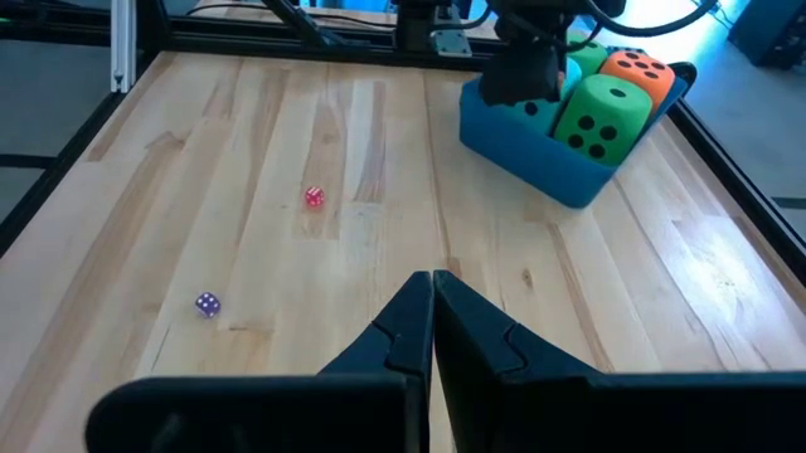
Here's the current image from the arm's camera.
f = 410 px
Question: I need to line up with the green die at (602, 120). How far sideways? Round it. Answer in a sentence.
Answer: Compared with the fingertips, the green die at (602, 120) sits off to the side by 20 centimetres right.

